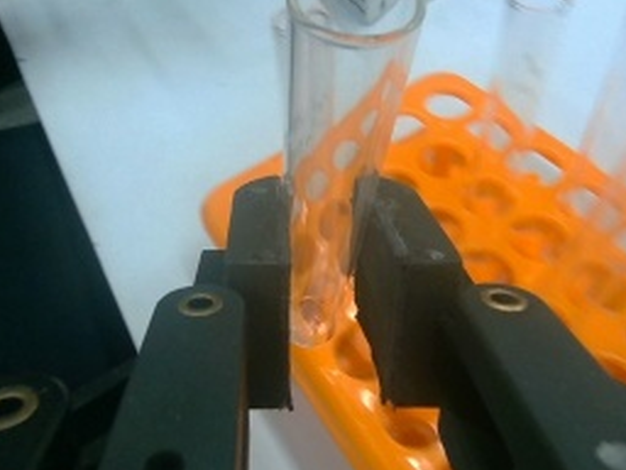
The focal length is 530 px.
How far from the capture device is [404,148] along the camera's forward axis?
0.202m

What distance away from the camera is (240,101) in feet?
1.008

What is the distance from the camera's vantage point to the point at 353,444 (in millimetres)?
142

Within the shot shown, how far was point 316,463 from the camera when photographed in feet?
0.602

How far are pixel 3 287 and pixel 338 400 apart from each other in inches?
10.88

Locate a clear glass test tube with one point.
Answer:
[336,118]

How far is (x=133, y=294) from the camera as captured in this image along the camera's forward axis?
0.769ft

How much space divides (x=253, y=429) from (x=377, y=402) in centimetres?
6.7

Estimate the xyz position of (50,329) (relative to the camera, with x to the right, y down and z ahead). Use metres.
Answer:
(-0.168, 0.060, 0.329)

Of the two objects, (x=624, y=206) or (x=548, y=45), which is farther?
(x=548, y=45)

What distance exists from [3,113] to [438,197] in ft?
4.785

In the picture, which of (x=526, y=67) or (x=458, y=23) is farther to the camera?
(x=458, y=23)

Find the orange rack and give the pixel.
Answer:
[553,297]

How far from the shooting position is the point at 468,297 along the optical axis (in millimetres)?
76

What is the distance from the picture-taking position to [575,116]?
10.65 inches

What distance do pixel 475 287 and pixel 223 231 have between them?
4.83 inches

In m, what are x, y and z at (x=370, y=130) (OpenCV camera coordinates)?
(0.008, -0.014, 0.073)

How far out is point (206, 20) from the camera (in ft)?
1.198
